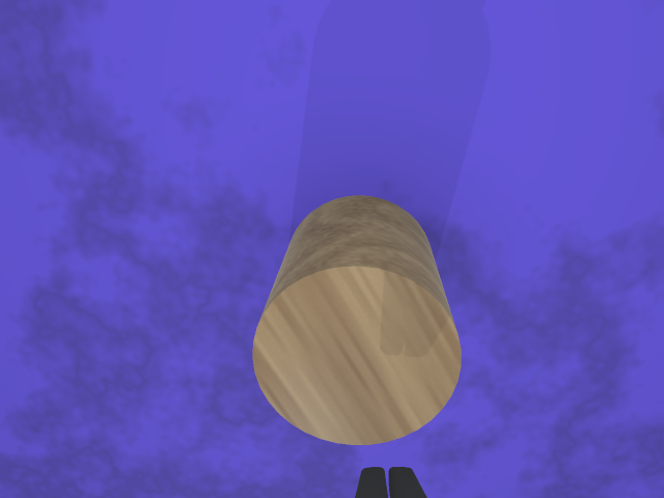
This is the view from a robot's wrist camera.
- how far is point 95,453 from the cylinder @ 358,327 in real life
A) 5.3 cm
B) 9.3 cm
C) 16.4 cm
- C) 16.4 cm
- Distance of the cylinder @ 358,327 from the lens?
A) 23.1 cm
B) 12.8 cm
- B) 12.8 cm
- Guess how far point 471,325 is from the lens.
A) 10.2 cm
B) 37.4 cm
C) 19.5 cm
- C) 19.5 cm
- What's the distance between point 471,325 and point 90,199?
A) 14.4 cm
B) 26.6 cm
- A) 14.4 cm
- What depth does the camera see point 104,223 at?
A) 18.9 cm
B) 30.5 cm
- A) 18.9 cm
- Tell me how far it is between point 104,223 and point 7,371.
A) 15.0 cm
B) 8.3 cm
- B) 8.3 cm
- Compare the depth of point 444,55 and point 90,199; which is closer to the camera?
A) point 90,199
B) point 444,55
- B) point 444,55
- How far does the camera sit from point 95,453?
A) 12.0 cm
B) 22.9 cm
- B) 22.9 cm
